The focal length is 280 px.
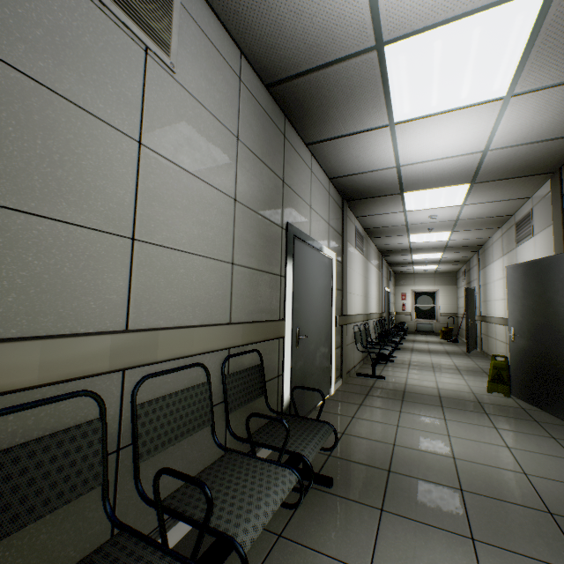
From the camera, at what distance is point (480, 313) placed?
29.6 feet

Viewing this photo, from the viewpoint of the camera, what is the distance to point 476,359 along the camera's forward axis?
7660 millimetres

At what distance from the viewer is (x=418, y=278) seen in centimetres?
1546

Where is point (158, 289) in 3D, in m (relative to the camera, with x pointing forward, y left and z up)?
(1.49, 0.66, -0.04)

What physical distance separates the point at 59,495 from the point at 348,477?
194 cm

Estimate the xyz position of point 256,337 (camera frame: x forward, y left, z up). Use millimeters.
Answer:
(2295, 204, -448)

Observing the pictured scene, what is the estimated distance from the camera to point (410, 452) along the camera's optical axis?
2.61m

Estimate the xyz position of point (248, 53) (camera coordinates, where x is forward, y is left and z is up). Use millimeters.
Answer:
(2219, 260, 1799)

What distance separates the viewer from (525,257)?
5.16 meters

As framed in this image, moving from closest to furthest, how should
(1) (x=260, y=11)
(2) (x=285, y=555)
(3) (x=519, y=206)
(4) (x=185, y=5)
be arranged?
1. (2) (x=285, y=555)
2. (4) (x=185, y=5)
3. (1) (x=260, y=11)
4. (3) (x=519, y=206)

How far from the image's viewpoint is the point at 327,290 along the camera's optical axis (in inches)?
165

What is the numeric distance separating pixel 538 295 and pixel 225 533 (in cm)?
468

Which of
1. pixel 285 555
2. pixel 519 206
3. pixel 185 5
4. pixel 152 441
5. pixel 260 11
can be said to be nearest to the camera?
pixel 152 441

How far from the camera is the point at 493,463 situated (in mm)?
2449

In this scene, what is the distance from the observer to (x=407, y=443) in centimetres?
278

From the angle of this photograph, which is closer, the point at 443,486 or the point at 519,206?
the point at 443,486

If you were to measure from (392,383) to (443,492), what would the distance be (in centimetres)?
306

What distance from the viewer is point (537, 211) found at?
15.2 feet

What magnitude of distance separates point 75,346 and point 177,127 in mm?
1281

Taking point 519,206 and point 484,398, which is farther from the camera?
point 519,206

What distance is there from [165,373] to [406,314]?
1595cm

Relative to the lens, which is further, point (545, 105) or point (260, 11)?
point (545, 105)

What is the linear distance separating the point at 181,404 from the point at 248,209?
1.50 meters
